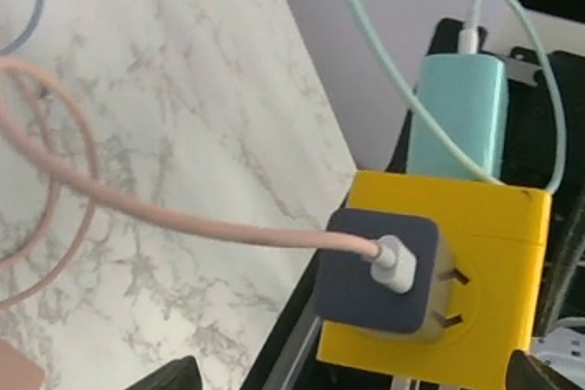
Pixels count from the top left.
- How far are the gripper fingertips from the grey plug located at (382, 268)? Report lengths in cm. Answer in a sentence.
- The gap between the jaw tips and the grey plug located at (382, 268) is about 2.6cm.
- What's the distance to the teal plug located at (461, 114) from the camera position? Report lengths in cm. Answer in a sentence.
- The range from the camera to the teal plug located at (461, 114) is 19.8cm.
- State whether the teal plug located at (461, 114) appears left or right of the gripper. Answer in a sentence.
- In the photo, the teal plug located at (461, 114) is found to the right of the gripper.
